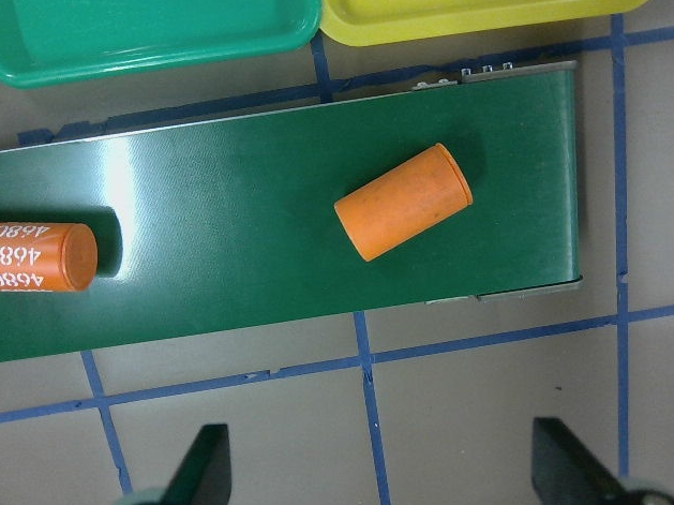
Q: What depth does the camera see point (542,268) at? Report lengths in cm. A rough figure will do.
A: About 36 cm
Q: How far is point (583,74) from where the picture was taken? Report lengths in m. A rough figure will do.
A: About 0.40 m
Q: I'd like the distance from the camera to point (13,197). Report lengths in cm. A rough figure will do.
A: About 35 cm
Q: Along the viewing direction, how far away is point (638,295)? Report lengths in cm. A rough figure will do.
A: About 45 cm
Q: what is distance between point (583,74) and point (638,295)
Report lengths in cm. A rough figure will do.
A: About 20 cm
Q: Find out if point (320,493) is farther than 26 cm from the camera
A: Yes
